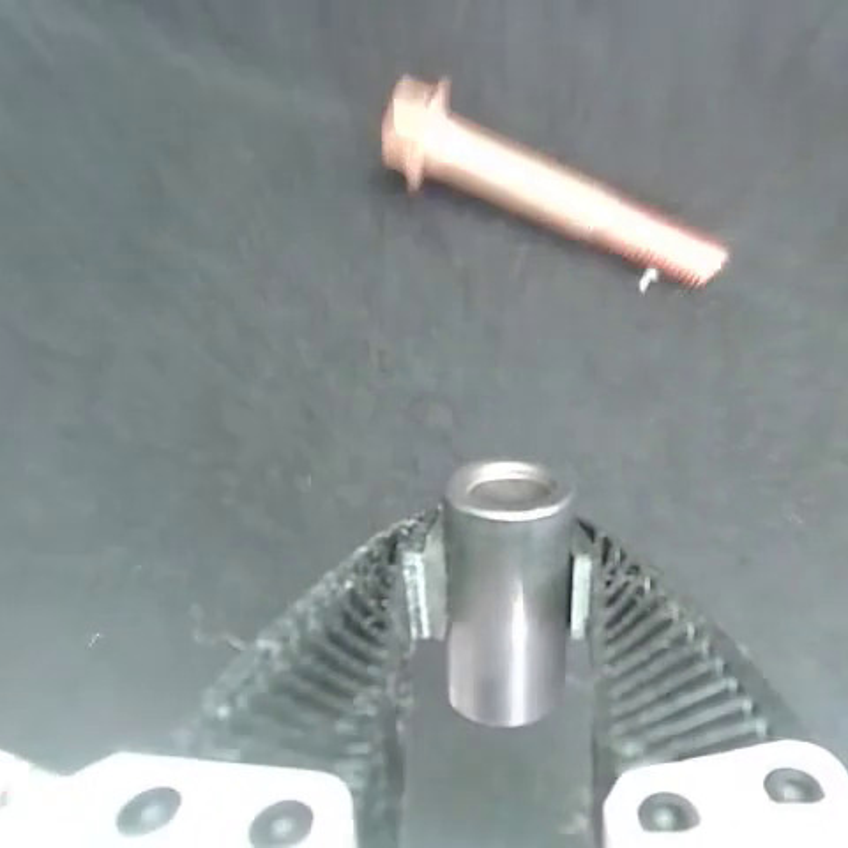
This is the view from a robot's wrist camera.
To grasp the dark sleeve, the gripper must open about 1.9cm.
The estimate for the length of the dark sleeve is 4.3cm.
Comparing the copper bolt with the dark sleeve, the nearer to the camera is the dark sleeve.
